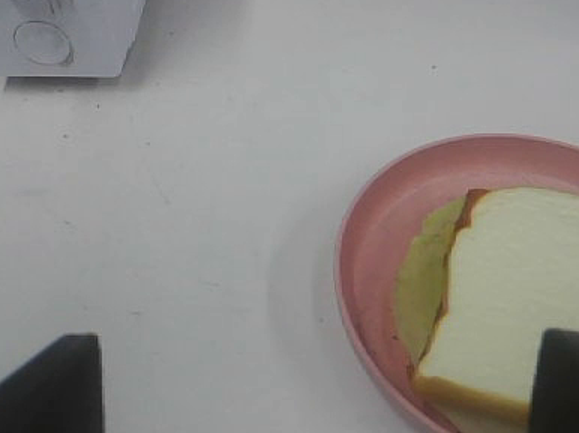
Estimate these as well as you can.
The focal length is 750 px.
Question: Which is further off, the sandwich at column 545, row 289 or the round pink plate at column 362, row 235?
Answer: round pink plate

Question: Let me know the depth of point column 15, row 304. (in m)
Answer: 0.426

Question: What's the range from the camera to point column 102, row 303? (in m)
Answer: 0.425

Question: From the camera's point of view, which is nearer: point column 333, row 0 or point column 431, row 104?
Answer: point column 431, row 104

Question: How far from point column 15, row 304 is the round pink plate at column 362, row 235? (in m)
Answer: 0.197

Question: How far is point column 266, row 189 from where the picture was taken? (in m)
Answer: 0.476

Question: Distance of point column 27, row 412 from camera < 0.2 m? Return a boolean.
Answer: True

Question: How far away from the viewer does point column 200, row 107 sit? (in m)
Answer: 0.527

